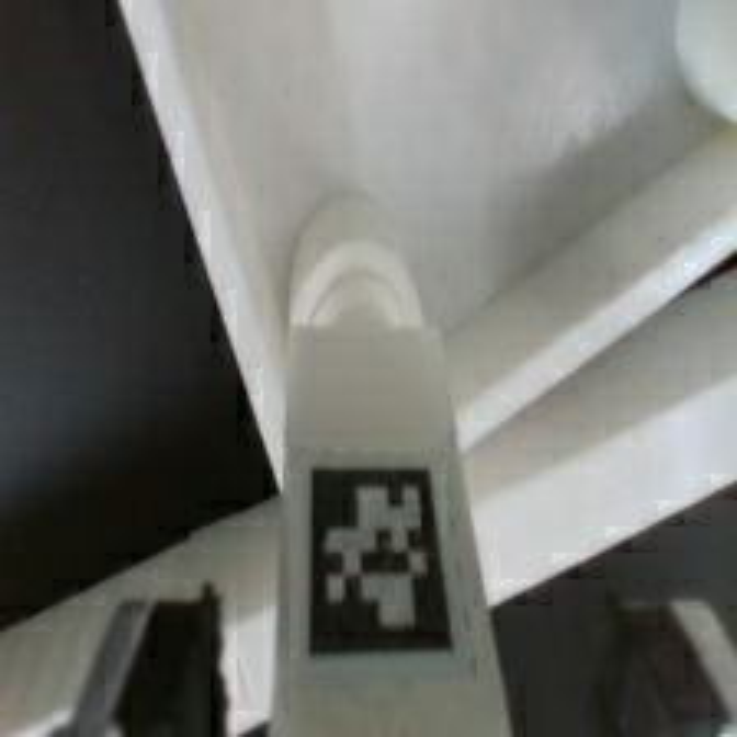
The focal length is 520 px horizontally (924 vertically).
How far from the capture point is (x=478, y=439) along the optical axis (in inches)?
5.42

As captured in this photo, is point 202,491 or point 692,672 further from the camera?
point 202,491

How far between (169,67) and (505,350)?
9.4cm

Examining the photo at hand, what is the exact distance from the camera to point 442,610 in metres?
0.068

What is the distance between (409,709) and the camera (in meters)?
0.062

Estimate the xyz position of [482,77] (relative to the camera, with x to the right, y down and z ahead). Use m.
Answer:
(0.029, -0.043, 0.138)

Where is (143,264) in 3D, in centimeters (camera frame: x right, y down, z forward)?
(-6.1, -1.5, 13.9)

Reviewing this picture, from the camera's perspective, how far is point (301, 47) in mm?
130

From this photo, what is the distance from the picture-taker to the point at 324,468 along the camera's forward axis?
0.285 ft

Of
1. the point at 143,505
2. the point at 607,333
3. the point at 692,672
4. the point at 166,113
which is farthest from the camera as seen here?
the point at 143,505

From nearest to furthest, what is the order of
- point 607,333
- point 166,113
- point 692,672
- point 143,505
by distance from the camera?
point 692,672
point 166,113
point 607,333
point 143,505

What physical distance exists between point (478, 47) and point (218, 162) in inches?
2.69

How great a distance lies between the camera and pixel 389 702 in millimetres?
62

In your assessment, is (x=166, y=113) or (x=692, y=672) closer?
(x=692, y=672)

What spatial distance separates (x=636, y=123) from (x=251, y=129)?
10.7cm

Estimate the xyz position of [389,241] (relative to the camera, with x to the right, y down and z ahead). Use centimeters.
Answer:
(0.4, -1.8, 13.5)

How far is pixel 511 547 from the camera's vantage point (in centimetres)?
14.3

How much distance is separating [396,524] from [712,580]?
17.7 cm

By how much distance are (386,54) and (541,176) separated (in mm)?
48

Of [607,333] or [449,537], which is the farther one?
[607,333]

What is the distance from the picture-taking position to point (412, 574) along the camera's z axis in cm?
7.0

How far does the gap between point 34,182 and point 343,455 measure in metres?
0.095

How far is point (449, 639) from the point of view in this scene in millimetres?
66
